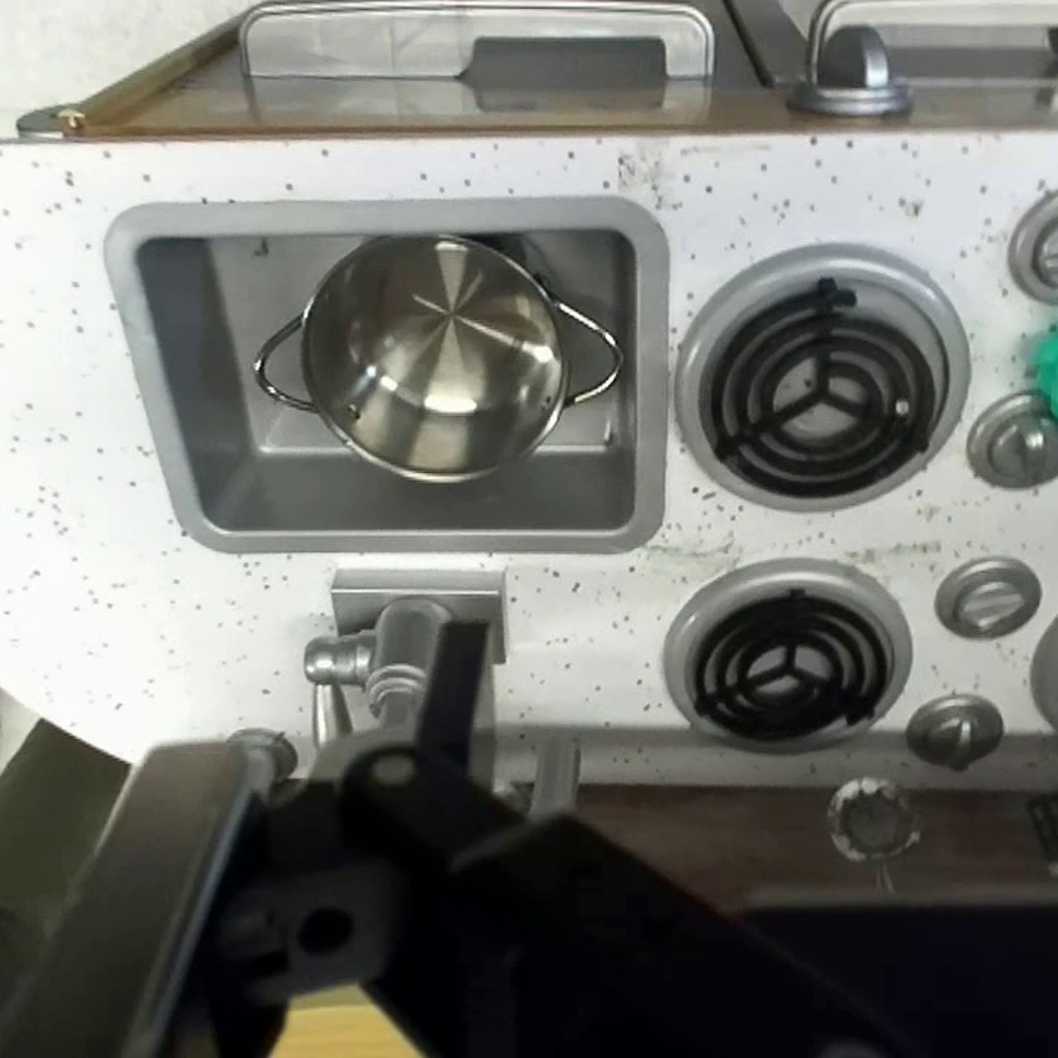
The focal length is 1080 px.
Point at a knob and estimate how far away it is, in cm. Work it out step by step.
Pixel: (1014, 443)
Opposite edges: (990, 408), (1040, 483)
Size in pixels = sqrt((1040 - 990)**2 + (483 - 408)**2) = 90 px
Actual size ~ 4.4 cm
Depth = focal length * actual size / size in pixels = 1080 * 4.4 / 90 = 52.8 cm
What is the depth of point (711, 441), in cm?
51.1
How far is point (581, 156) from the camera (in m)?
0.446
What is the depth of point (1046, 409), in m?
0.501
